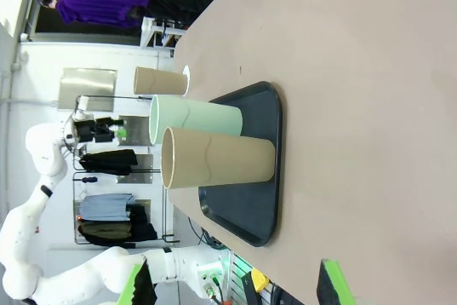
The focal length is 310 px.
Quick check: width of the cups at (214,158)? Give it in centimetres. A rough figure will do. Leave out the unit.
7
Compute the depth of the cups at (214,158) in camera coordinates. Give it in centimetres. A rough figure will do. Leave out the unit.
40
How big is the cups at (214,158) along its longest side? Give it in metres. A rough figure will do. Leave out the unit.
0.17
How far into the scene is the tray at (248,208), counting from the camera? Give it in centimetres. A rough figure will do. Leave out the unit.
53
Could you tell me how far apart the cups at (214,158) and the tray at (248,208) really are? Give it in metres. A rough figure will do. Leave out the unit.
0.16
